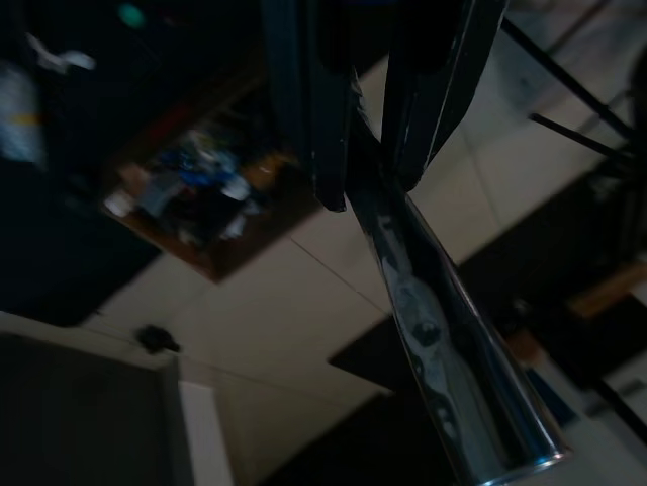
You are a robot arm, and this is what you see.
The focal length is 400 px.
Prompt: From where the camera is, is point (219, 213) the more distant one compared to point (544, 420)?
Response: Yes

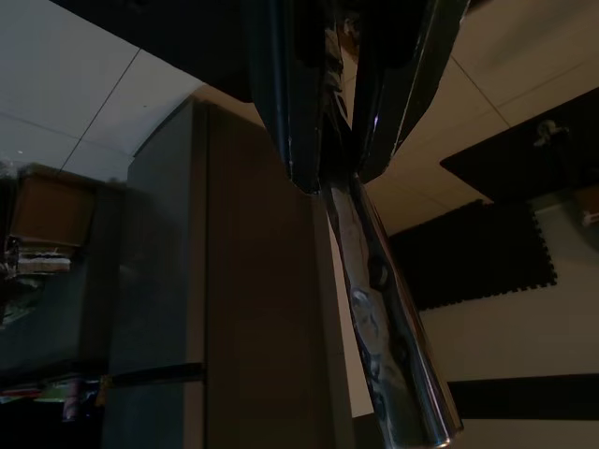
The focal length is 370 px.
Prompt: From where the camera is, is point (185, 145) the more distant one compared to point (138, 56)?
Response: Yes

